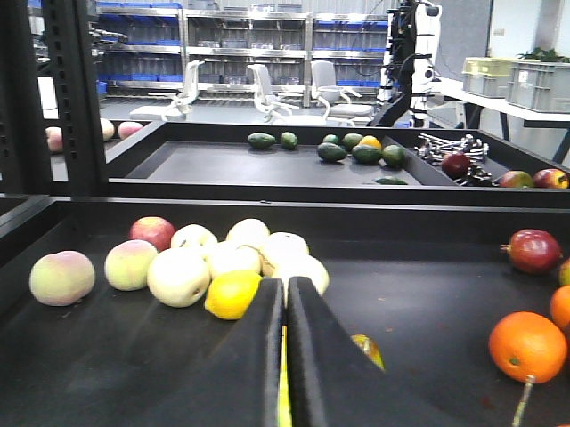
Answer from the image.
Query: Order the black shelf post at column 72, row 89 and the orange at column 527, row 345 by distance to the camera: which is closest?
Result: The orange is closer.
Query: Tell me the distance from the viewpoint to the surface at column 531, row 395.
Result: It's roughly 49.5 cm from the lens.
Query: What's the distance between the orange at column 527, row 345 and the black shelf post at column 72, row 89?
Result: Roughly 80.3 cm.
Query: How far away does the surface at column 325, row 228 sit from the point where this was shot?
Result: I'd say 85.6 cm.
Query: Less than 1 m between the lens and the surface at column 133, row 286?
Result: Yep.
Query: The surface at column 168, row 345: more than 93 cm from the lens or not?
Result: Nope.
